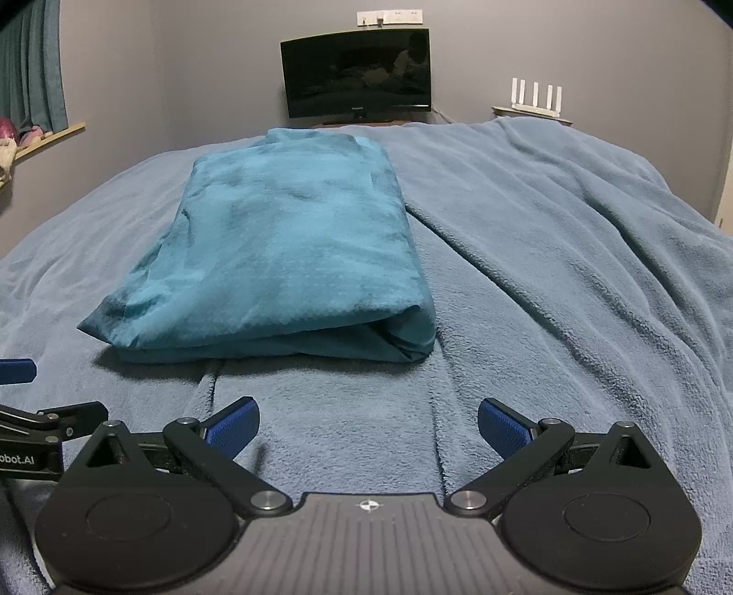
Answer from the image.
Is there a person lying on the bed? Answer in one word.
No
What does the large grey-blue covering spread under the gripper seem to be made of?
Soft, fuzzy fabric
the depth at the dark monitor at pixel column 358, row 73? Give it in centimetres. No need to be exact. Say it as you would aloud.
One hundred thirty-three centimetres
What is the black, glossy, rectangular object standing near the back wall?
A TV or monitor
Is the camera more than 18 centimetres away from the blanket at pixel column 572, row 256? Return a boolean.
True
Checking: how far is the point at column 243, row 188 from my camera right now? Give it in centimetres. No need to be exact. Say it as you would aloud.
Twenty-nine centimetres
